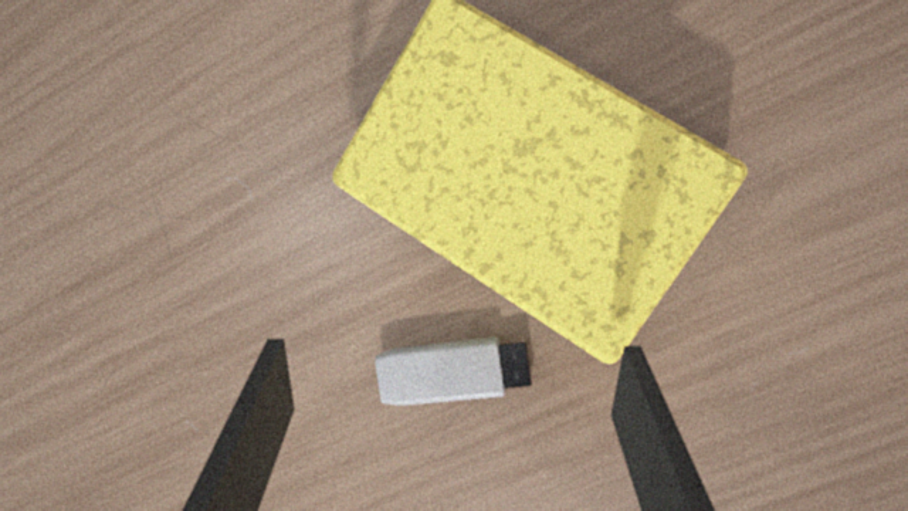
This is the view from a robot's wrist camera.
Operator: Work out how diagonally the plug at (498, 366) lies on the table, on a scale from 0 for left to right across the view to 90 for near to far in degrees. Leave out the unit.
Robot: 9
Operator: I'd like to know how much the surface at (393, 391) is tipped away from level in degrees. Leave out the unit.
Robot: 4
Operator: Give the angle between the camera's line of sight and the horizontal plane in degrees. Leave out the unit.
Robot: 78
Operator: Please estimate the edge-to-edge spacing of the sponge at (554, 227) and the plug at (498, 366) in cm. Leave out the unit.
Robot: 1.2
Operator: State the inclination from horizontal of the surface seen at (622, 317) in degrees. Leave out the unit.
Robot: 0
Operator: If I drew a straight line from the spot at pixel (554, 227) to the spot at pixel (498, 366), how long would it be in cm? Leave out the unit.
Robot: 5.1
